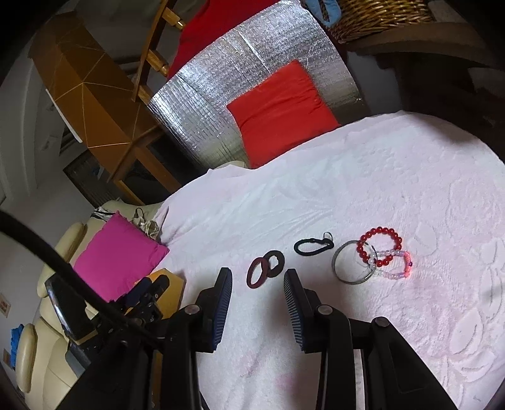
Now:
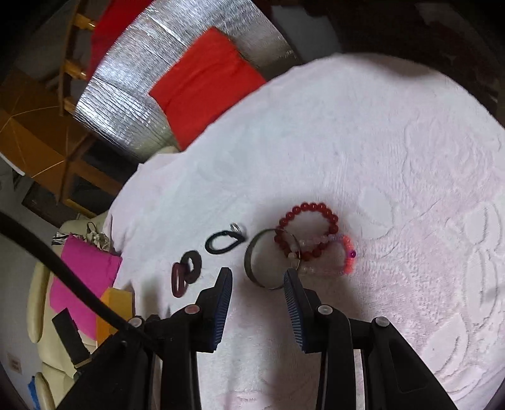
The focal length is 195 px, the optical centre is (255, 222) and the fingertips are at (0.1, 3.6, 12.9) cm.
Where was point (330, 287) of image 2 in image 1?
[394, 286]
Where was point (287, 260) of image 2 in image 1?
[366, 264]
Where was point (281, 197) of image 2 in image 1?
[362, 221]
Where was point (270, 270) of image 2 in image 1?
[350, 270]
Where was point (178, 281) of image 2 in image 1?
[260, 274]
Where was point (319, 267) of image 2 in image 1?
[387, 271]
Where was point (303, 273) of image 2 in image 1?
[376, 275]
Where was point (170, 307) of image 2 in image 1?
[239, 296]
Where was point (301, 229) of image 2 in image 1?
[376, 244]
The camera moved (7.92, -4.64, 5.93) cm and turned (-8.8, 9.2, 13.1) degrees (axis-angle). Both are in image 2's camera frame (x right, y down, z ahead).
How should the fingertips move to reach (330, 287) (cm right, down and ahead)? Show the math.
In image 1: (394, 286)
Lens distortion: noticeable, but triangulation still works here
With the camera's turn undone = (394, 286) rotated by (8.8, -9.2, -13.1) degrees = (355, 224)
Shift in y = 224 - 287 = -63 px
Pixels from centre = 224 - 222 = 2 px
Depth = (focal length * move down - pixels from centre * move ahead) / shift = (195 * (-4.64) - 2 * 5.93) / (-63) = (-904.8 - 11.86) / (-63) = -916.66 / (-63) = 14.6 cm
Right of the camera ~ 6.2 cm
Down from the camera ~ 5.4 cm
From the fingertips = (right, down, depth) - fingertips = (6.2, 5.4, 14.6) - (0.1, 3.6, 12.9) = (6.1, 1.8, 1.7) cm
Would closing now pinch that exact spot? no
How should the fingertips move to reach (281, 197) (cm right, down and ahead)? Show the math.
In image 1: (362, 221)
Lens distortion: too large to triangulate
Estimated depth ~ 22.3 cm
Right of the camera = (x - centre x) * depth / focal length = (281 - 255) * 22.3 / 195 = 3.0 cm
Down from the camera = (y - centre y) * depth / focal length = (197 - 222) * 22.3 / 195 = -2.9 cm
From the fingertips = (right, down, depth) - fingertips = (3.0, -2.9, 22.3) - (0.1, 3.6, 12.9) = (2.9, -6.5, 9.4) cm
Would closing now pinch that exact spot? no
